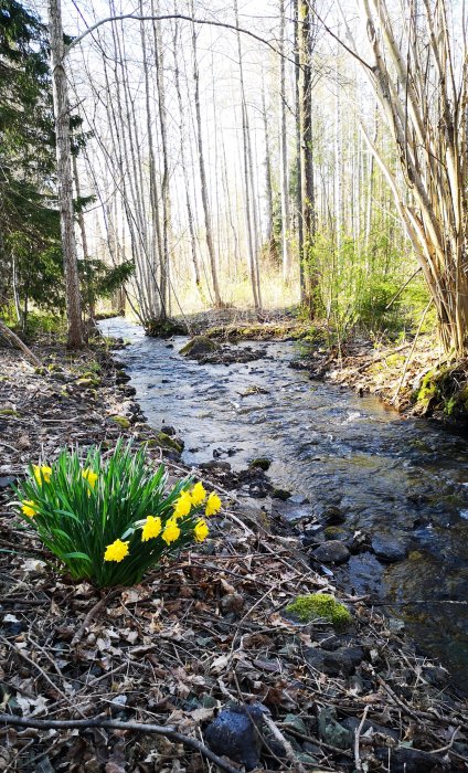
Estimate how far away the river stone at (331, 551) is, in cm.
291.4
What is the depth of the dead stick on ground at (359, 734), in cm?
138.7
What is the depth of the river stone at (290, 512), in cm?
355.3
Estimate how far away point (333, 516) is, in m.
3.426
